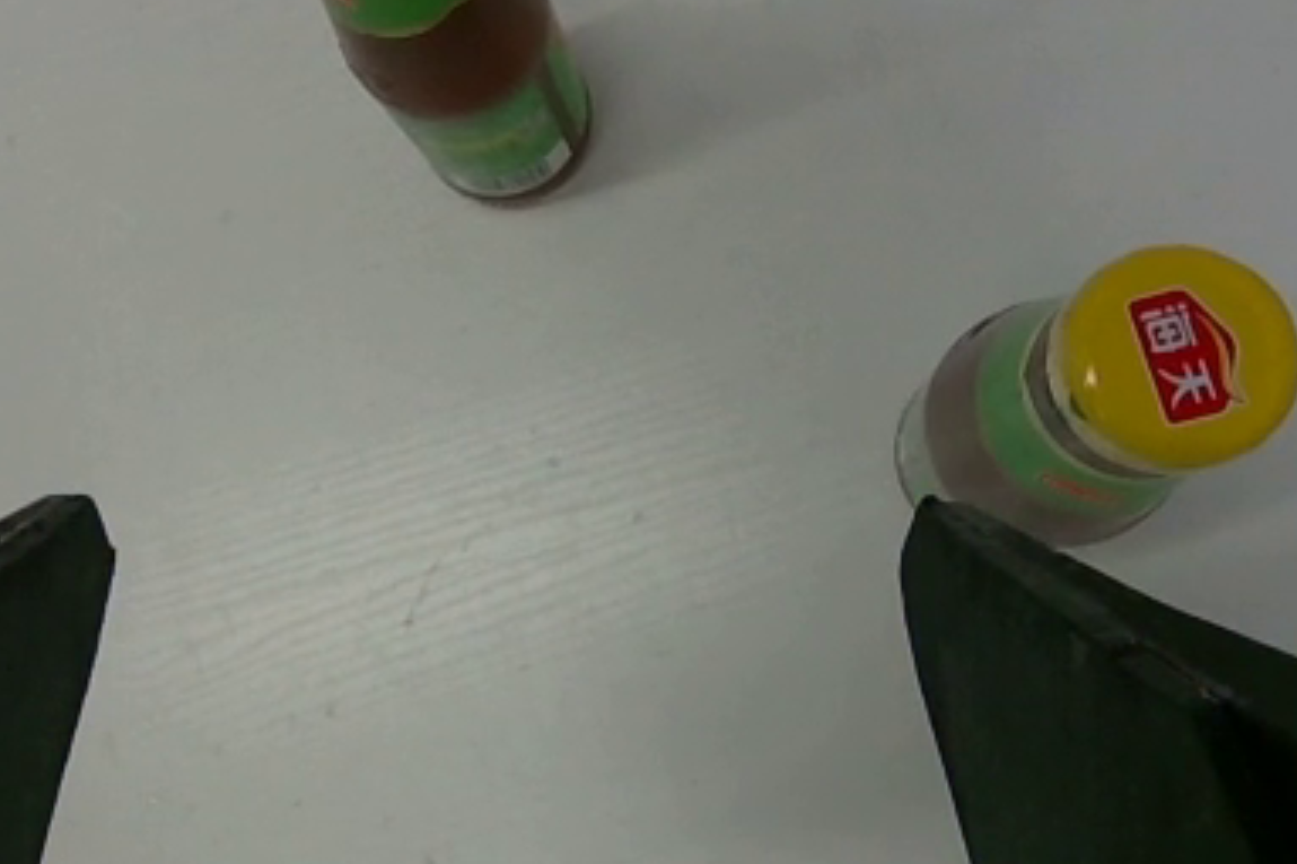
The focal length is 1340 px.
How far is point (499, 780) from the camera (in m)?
0.38
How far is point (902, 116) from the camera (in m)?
0.39
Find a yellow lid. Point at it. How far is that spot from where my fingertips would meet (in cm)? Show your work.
Where the fingertips would meet: at (496, 527), depth ≈ 14.9 cm
Yellow lid: at (1180, 354), depth ≈ 19.0 cm
Ahead = object depth - fingertip depth = 19.0 - 14.9 = 4.1 cm
Right of the fingertips ≈ 9.8 cm
Down from the fingertips ≈ -1.9 cm
Distance = √(ahead² + right² + down²) = √(4.1² + 9.8² + (-1.9)²) = 10.8 cm
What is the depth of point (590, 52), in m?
0.41
